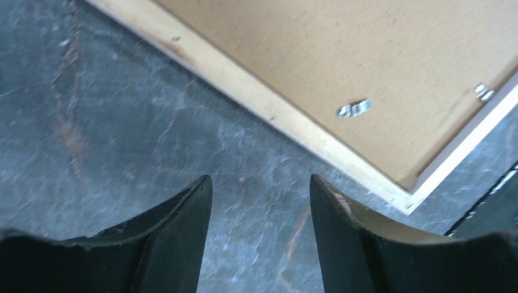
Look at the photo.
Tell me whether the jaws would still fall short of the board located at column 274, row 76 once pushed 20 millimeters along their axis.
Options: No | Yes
Yes
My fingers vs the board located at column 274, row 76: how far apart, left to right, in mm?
9 millimeters right.
